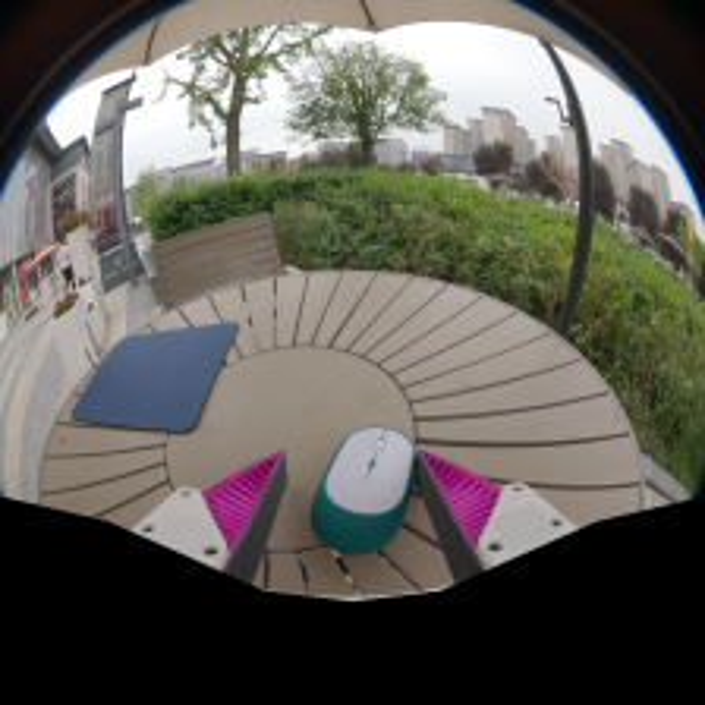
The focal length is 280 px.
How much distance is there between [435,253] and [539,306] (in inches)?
29.49

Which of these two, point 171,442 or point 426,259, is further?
point 426,259

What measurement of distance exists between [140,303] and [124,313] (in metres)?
0.24

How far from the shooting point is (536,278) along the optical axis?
112.7 centimetres

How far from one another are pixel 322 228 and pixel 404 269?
87.1 cm

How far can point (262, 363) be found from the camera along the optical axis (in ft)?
1.02

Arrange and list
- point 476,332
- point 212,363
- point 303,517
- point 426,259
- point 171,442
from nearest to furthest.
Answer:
1. point 303,517
2. point 171,442
3. point 212,363
4. point 476,332
5. point 426,259

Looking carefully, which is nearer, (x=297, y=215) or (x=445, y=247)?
(x=445, y=247)

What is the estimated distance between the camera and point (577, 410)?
21.6 cm

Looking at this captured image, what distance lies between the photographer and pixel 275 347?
0.34 metres

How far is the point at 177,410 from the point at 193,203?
3.18 m

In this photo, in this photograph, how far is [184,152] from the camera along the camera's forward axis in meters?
3.25

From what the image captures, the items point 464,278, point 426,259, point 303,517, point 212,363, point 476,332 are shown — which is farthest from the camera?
point 426,259

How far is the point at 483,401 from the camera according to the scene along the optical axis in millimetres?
246

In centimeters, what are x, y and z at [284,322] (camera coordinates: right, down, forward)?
(-9.7, -4.2, 38.6)

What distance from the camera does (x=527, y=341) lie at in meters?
0.33

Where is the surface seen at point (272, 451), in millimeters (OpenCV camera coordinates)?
(-67, 83, 211)

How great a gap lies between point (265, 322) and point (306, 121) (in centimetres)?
572.9

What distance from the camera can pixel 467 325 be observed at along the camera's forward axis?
1.189 ft

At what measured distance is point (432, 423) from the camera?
0.754 ft

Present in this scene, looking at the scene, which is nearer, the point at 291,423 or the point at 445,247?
the point at 291,423

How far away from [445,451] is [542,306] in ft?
4.38

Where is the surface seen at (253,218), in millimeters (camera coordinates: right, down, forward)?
(-373, -498, 900)
